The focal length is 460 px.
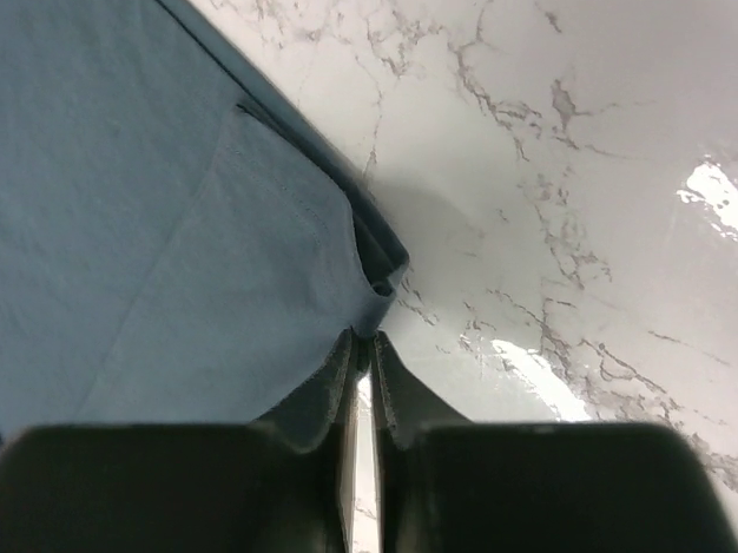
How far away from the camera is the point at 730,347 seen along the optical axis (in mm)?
125

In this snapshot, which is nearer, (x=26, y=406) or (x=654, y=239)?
(x=654, y=239)

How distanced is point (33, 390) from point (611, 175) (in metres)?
0.388

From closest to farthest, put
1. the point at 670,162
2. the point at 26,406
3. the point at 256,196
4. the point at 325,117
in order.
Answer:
the point at 670,162, the point at 325,117, the point at 256,196, the point at 26,406

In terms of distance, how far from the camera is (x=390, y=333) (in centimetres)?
17.6

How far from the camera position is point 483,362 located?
0.161 m

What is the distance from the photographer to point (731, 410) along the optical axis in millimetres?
129

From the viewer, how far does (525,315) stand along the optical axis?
0.149 m

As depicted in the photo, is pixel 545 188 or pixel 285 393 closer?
pixel 545 188

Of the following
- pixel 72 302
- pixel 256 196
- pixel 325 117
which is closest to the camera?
pixel 325 117

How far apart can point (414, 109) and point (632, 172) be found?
6.7 cm

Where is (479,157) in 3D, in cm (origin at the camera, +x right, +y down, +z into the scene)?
(3.4, -3.7, 14.3)

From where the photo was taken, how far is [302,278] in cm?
18.6

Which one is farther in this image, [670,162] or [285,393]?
[285,393]

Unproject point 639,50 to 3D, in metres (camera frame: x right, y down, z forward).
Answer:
(0.070, -0.058, 0.117)

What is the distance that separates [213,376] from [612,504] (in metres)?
0.223

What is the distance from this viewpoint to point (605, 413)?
0.146m

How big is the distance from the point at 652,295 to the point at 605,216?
0.086 feet

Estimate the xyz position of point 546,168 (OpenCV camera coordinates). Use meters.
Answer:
(0.052, -0.032, 0.135)

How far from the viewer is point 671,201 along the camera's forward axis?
4.82 inches

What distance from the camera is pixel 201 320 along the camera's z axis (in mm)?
223

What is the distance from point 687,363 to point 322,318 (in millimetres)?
123

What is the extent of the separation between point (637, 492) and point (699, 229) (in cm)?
11.7
